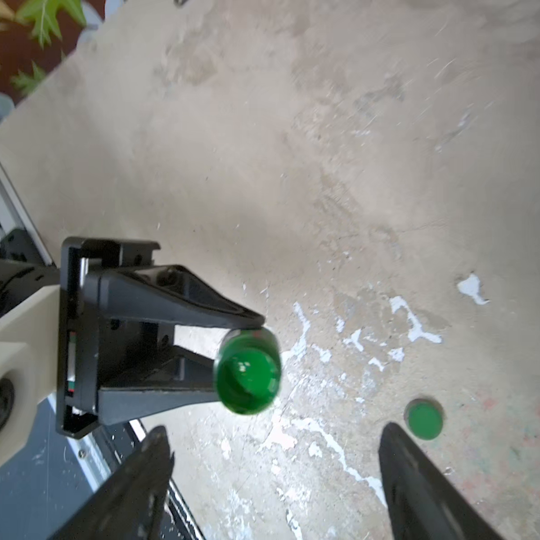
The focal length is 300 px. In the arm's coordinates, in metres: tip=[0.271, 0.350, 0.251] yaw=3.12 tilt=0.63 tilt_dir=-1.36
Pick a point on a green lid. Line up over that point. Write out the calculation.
Green lid: pixel (424, 415)
Going straight down, the gripper lands at: (312, 354)
Gap right in the image: about 0.110 m
Gap up in the image: about -0.051 m
Image right, in the arm's axes = (cos(yaw), sin(yaw)) = (cos(3.12), sin(3.12)) = (-1.000, 0.022)
Image up, in the arm's axes = (-sin(yaw), cos(yaw)) = (-0.022, -1.000)
Move = gap right * image right + gap up * image up = 0.110 * (-1.000, 0.022) + (-0.051) * (-0.022, -1.000) = (-0.109, 0.053) m
New position = tip + move = (0.271, 0.350) + (-0.109, 0.053) = (0.162, 0.403) m
Distance to move = sqrt((-0.109)^2 + 0.053^2) = 0.121 m
Lined up before moving (within 0.02 m)? 0.121 >= 0.02, so no
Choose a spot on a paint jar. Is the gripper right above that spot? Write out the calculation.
Paint jar: pixel (247, 368)
Going straight down, the gripper lands at: (312, 354)
Gap right in the image: about -0.019 m
Gap up in the image: about 0.016 m, ignoring height (the point only appears below the landing spot because of the viewpoint)
Image right, in the arm's axes = (cos(yaw), sin(yaw)) = (cos(3.12), sin(3.12)) = (-1.000, 0.022)
Image up, in the arm's axes = (-sin(yaw), cos(yaw)) = (-0.022, -1.000)
Move = gap right * image right + gap up * image up = -0.019 * (-1.000, 0.022) + 0.016 * (-0.022, -1.000) = (0.019, -0.016) m
New position = tip + move = (0.271, 0.350) + (0.019, -0.016) = (0.290, 0.334) m
Distance to move = sqrt(0.019^2 + (-0.016)^2) = 0.025 m
Lined up (within 0.02 m)? 0.025 >= 0.02, so no
